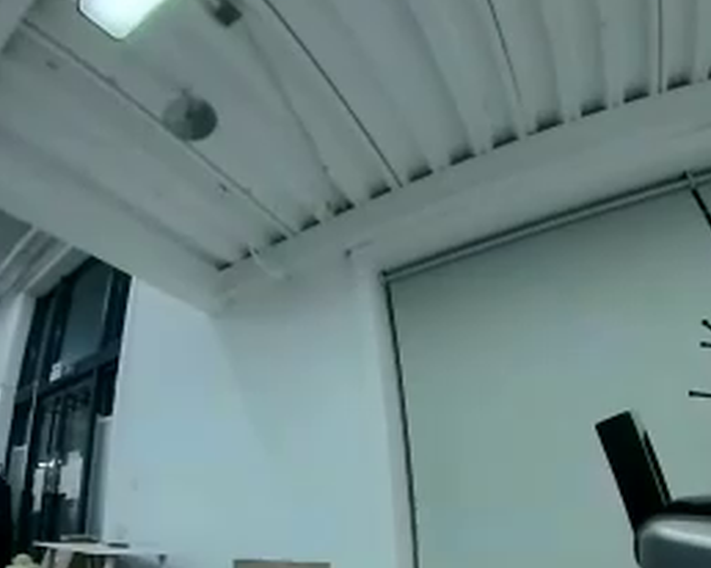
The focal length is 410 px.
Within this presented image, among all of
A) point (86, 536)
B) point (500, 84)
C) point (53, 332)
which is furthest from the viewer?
point (53, 332)

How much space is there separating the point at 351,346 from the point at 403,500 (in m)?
0.85

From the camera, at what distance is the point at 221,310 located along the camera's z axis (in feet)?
9.46

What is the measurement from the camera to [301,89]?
1832 mm

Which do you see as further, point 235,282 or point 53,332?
point 53,332

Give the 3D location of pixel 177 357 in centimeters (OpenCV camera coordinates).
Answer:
(-132.3, 52.0, 288.8)

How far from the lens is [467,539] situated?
5.575 feet

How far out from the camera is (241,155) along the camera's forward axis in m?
2.10

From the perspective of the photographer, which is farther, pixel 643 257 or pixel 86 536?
pixel 86 536

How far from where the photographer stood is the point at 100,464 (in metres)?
3.29

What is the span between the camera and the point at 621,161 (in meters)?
1.99

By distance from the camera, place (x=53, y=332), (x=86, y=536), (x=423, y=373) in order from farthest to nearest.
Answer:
1. (x=53, y=332)
2. (x=86, y=536)
3. (x=423, y=373)

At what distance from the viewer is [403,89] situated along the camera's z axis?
1.90 meters

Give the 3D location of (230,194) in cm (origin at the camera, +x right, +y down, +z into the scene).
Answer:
(-69.7, -52.6, 232.2)

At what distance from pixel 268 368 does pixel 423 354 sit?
3.028 ft

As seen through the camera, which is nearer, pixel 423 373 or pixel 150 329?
pixel 423 373

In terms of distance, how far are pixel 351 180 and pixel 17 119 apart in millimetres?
1734

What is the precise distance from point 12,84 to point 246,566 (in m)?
2.67

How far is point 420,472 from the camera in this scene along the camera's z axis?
6.393 ft

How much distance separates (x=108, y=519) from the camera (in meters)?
2.48

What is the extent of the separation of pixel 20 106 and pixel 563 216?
2.74m

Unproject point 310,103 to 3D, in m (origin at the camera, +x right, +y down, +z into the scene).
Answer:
(-0.191, -0.837, 1.903)

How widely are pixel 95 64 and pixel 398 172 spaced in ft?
5.17
